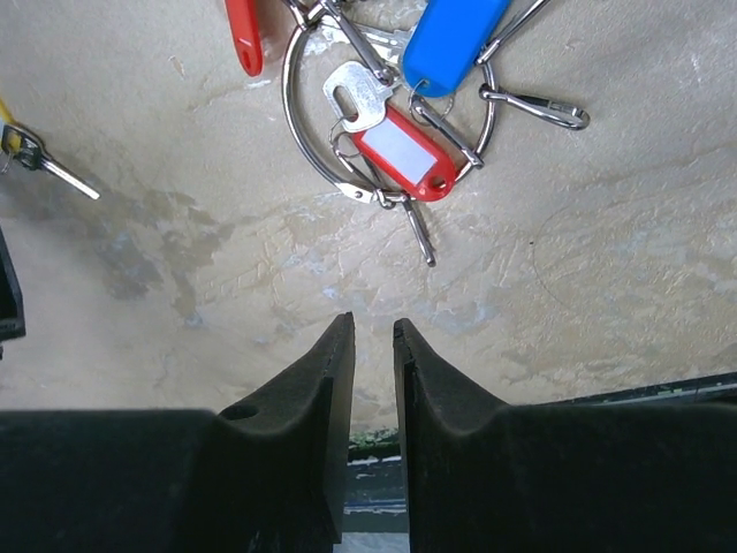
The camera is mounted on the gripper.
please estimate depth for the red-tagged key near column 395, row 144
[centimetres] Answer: about 18.0 centimetres
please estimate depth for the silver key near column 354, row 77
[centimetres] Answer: about 17.1 centimetres
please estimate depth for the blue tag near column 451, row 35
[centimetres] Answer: about 14.6 centimetres
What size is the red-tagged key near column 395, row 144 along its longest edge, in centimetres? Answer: about 4.0 centimetres
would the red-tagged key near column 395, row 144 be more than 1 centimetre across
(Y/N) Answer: Y
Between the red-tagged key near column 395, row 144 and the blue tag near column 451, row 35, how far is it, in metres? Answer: about 0.046 metres
